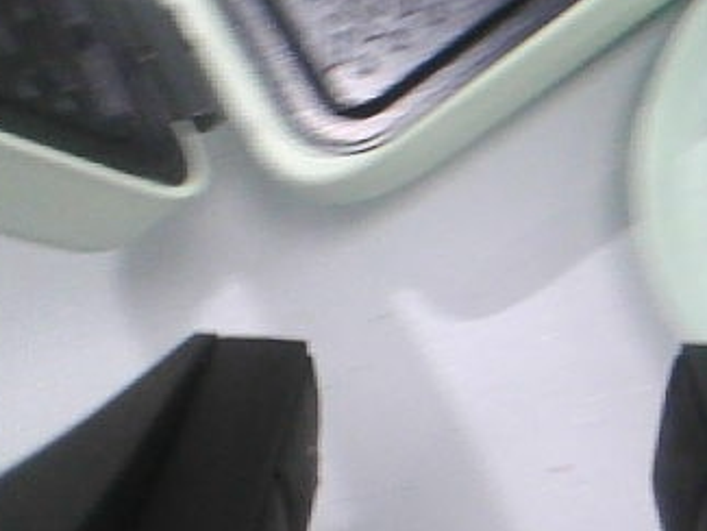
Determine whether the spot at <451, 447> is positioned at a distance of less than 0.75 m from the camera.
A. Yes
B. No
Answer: A
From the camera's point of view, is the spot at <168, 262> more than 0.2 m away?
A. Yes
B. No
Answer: A
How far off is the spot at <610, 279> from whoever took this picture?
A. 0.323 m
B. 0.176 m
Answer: A
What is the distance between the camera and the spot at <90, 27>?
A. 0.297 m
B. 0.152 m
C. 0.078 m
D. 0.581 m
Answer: A
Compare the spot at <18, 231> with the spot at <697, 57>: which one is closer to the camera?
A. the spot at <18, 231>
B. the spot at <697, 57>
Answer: A
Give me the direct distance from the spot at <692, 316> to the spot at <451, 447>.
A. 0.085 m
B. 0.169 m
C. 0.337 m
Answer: A
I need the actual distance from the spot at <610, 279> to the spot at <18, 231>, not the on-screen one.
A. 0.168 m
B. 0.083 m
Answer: A
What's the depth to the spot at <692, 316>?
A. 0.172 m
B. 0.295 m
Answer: B
